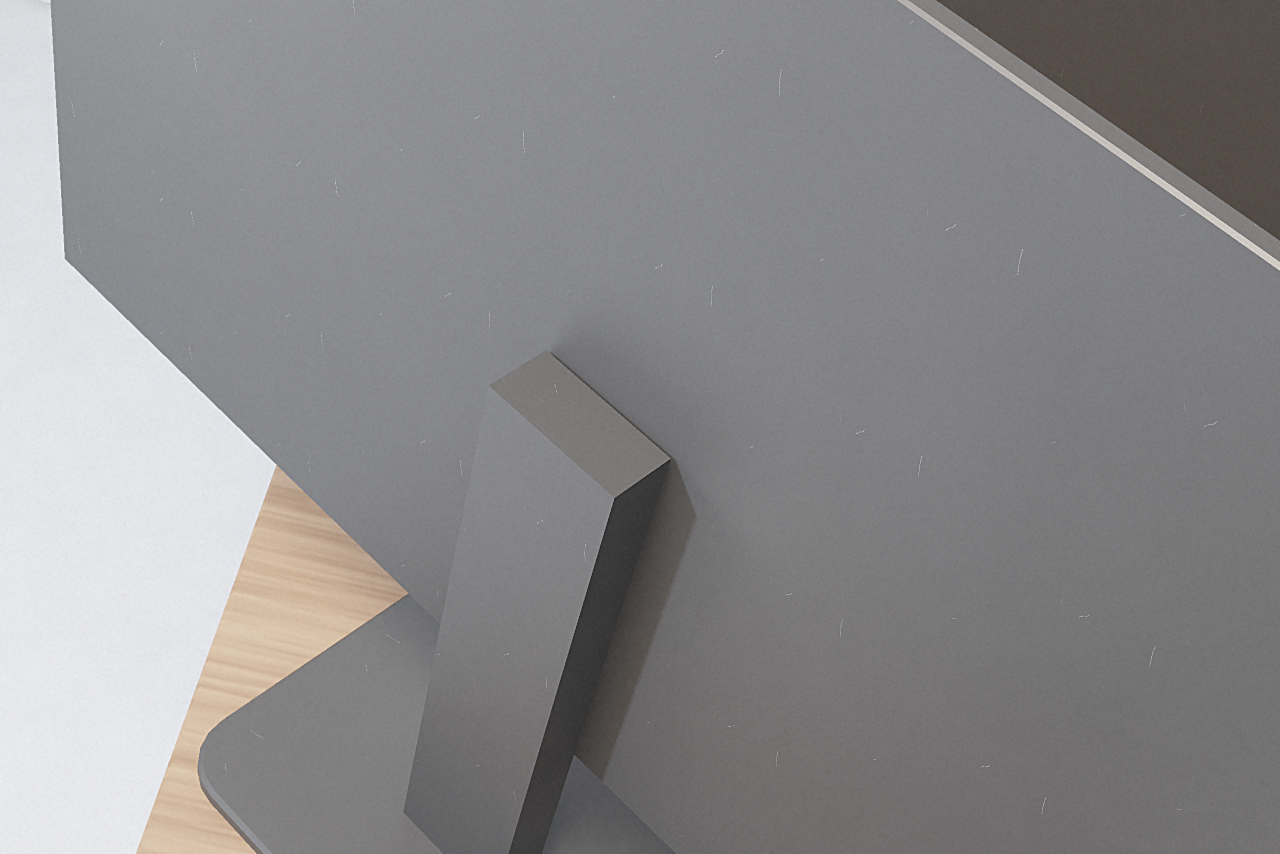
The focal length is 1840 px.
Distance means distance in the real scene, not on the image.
Give an estimate of the distance between point <0, 47> and point <1068, 454>.
Answer:
about 2109 mm
Point <546, 739> and point <151, 555>: which one is nearer to the camera?
Answer:
point <546, 739>
checking depth order, point <927, 112> or point <0, 47> nearer the camera?
Answer:
point <927, 112>
How far does the camera sit from point <78, 206>?
Answer:
about 772 mm
How far are point <546, 739> and point <151, 555> from each other?
Answer:
about 1285 mm
Camera distance of point <1277, 30>?
Answer:
about 948 mm
Can you tell how far point <1068, 454> is from the camera?
Answer:
about 449 mm
